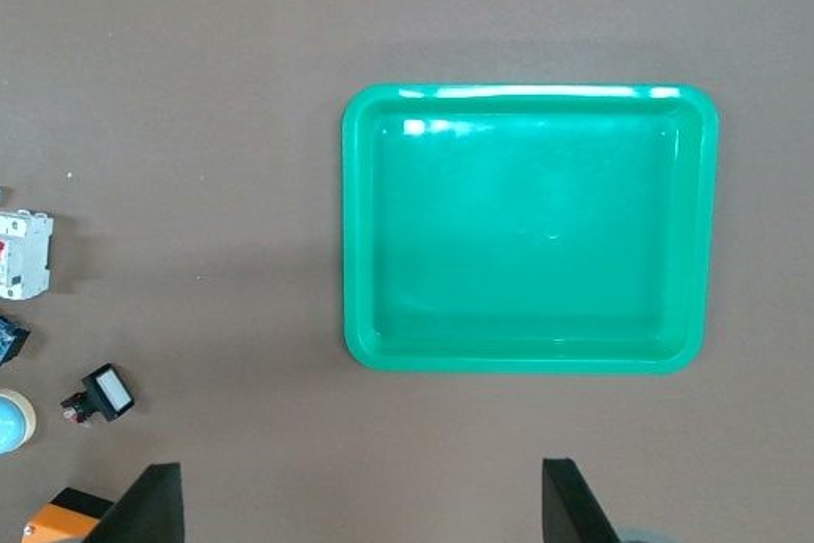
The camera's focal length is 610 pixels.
Is the gripper currently to the right of the green tray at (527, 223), so that it must move left? Answer: no
How far should I advance the hand so its fingertips are level with the green tray? Reply in plain English. Answer: The green tray is 16.5 in ahead.
